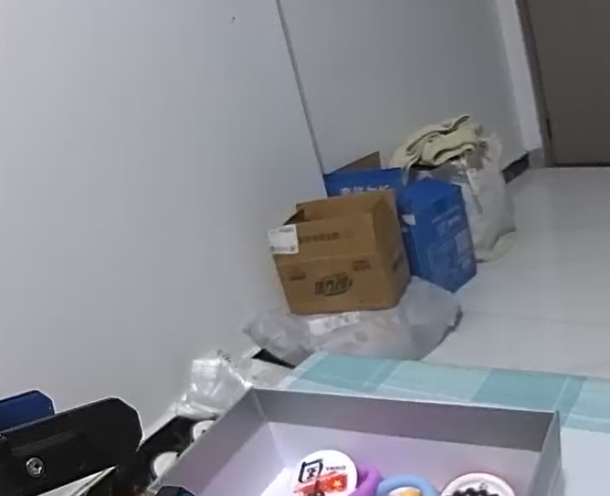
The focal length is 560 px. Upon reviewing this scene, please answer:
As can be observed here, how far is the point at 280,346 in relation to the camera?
124.9cm

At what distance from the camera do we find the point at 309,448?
0.317 m

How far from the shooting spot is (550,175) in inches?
92.11

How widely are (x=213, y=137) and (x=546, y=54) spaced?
175.2cm

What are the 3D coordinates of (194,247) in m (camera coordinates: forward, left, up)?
(1.210, 0.241, 0.006)

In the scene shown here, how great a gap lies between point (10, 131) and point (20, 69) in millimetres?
114

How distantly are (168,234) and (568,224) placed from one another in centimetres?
128.9

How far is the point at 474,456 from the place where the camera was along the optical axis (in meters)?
0.253

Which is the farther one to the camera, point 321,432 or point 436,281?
point 436,281

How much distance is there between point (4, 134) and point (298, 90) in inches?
30.10

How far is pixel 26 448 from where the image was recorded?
4.87 inches

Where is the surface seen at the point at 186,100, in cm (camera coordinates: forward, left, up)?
(118.7, 26.4, 32.5)

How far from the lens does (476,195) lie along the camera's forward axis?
1531mm

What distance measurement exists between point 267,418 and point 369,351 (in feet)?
2.651

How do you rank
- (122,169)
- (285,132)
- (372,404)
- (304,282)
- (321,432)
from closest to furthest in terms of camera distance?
(372,404) < (321,432) < (122,169) < (304,282) < (285,132)

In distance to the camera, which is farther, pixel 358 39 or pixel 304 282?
pixel 358 39

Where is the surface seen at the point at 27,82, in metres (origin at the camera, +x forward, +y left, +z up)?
(0.925, 0.521, 0.317)

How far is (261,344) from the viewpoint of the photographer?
1.287 m

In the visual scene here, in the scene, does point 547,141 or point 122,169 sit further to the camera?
point 547,141

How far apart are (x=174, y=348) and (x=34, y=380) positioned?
0.323 meters

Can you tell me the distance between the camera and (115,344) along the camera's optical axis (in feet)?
3.510

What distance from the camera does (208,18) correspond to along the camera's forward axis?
1.211 metres

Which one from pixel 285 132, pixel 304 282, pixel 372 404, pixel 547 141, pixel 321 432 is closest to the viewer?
pixel 372 404
